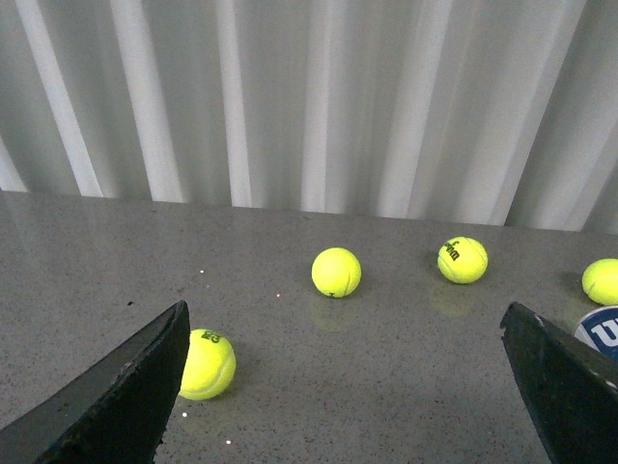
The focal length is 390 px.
- How far is the can beyond where the jaws currently end, along the gripper axis? A rough figure will do. Reply in plain English.
- For the fingertips to be even with the can, the arm must advance 8 inches.
- can u tell if the can is left or right of gripper
Reply in plain English.
- The side of the gripper that the can is on is the right.
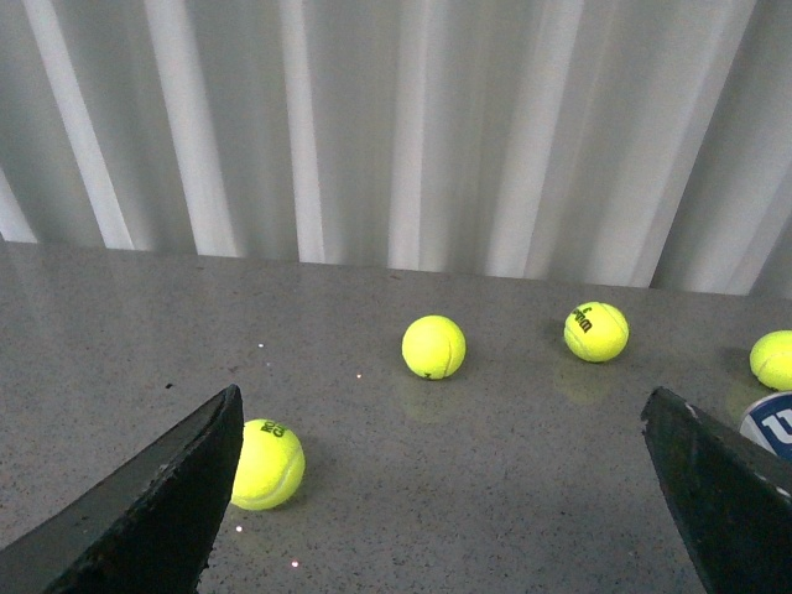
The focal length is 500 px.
- How far is the can beyond where the jaws currently end, along the gripper axis? A rough figure will do. Reply in plain English.
- For the fingertips to be even with the can, the arm must advance 8 inches.
- can u tell if the can is left or right of gripper
Reply in plain English.
- The side of the gripper that the can is on is the right.
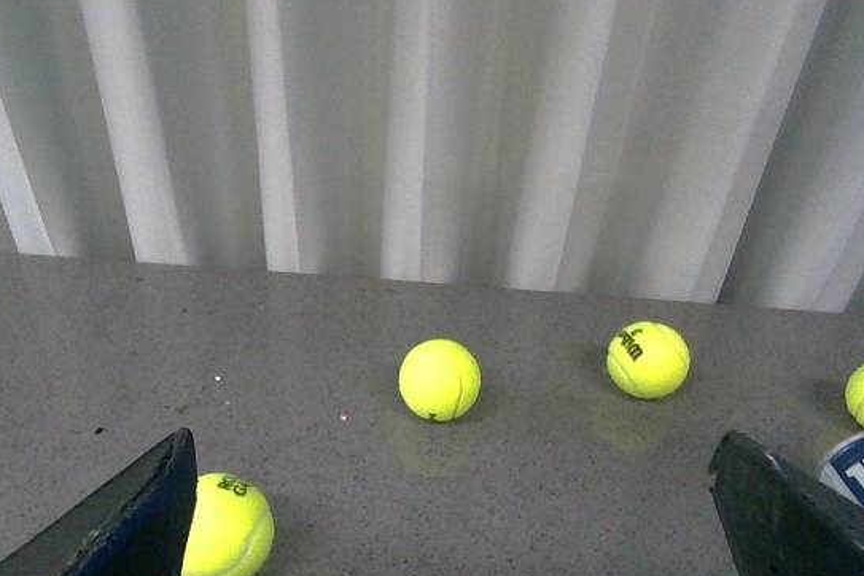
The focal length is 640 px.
- How far is the can beyond where the jaws currently end, along the gripper axis? A rough figure will do. Reply in plain English.
- For the fingertips to be even with the can, the arm must advance 8 inches.
- can u tell if the can is left or right of gripper
Reply in plain English.
- The side of the gripper that the can is on is the right.
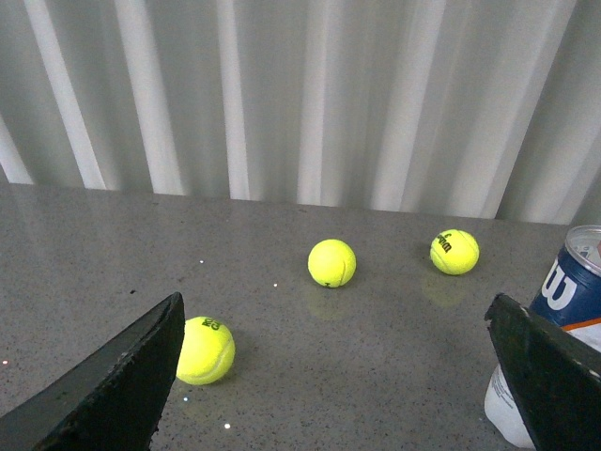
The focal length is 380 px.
- How far is the can at column 568, row 296 beyond where the jaws currently end, along the gripper axis? A rough figure will do. Reply in plain English.
- For the fingertips to be even with the can at column 568, row 296, the arm must advance 5 inches.
- can u tell if the can at column 568, row 296 is left or right of gripper
Reply in plain English.
- The side of the gripper that the can at column 568, row 296 is on is the right.
